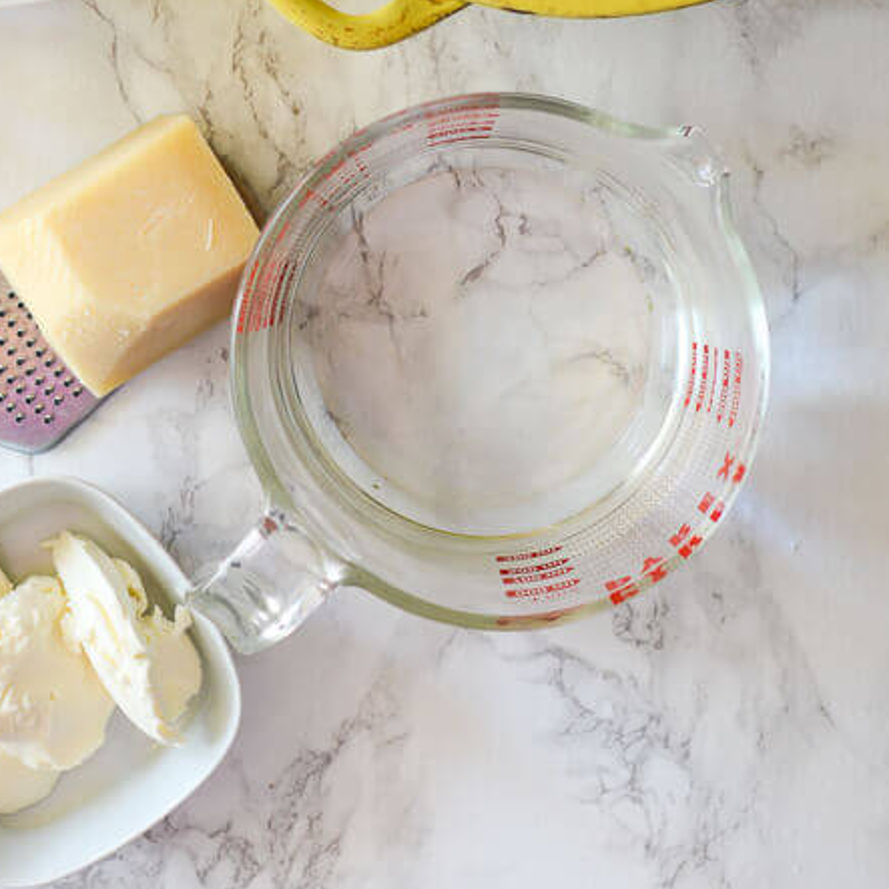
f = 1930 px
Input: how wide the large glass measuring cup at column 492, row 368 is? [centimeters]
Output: 15.0
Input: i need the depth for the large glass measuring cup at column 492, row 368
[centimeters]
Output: 54.0
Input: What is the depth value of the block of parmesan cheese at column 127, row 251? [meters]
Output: 0.521
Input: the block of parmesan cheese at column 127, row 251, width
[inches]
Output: 2.2
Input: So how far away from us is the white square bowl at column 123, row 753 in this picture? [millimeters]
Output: 547
